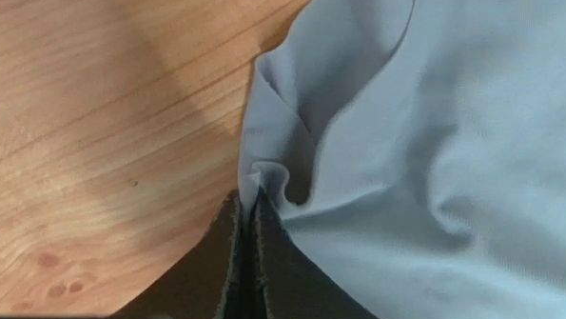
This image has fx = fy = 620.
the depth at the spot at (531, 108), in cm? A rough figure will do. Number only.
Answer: 15
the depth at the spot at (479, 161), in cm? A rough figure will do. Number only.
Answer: 16
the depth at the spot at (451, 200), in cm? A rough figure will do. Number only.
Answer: 16
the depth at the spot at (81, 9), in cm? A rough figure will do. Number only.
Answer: 13
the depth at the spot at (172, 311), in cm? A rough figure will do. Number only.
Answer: 8
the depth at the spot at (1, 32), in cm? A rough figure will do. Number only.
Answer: 13
